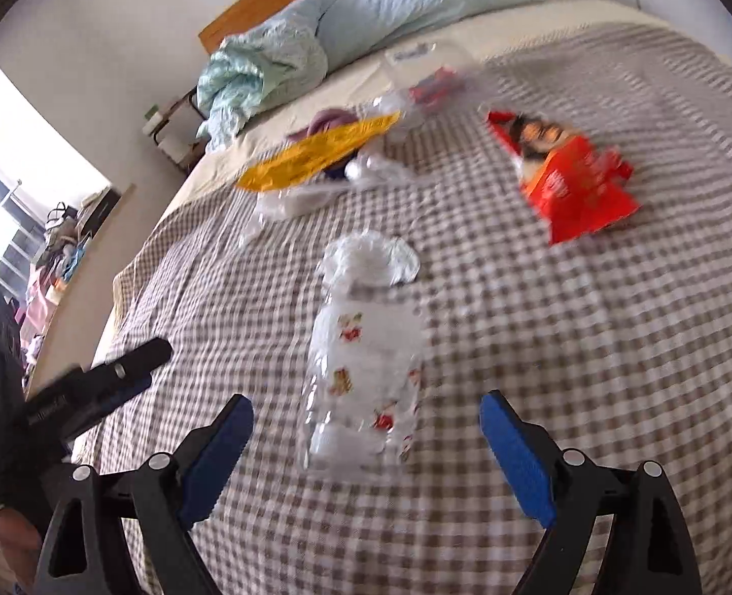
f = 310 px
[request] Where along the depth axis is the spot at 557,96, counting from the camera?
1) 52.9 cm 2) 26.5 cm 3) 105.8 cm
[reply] 2)
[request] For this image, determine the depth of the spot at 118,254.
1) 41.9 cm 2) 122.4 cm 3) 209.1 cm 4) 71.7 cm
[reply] 2)
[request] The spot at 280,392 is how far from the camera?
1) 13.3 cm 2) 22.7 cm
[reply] 2)
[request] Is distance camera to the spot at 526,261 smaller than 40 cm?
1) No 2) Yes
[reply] 2)
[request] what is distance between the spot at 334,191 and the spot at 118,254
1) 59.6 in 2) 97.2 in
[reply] 1)
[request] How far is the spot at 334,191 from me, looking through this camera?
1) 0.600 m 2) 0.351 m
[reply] 2)
